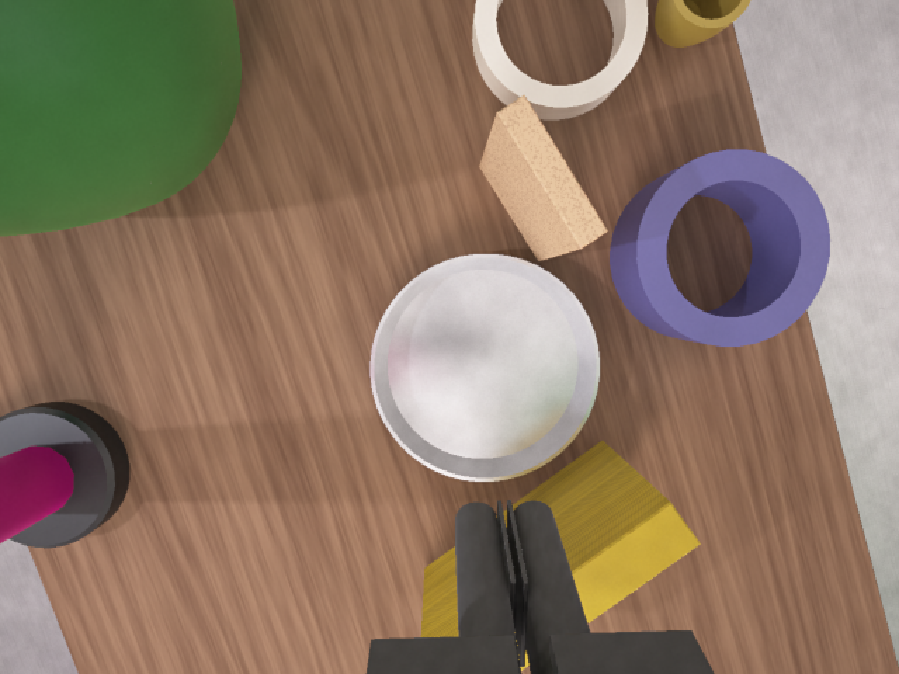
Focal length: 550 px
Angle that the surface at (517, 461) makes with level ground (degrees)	70
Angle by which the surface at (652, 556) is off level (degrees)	0
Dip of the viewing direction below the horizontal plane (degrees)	85
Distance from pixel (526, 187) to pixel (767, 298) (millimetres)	163
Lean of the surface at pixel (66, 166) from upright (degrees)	5
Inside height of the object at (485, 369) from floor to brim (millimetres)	19
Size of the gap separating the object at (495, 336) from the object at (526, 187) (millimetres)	6
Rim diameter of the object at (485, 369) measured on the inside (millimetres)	136
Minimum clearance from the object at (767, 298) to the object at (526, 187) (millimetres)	34
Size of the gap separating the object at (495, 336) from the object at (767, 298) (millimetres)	29
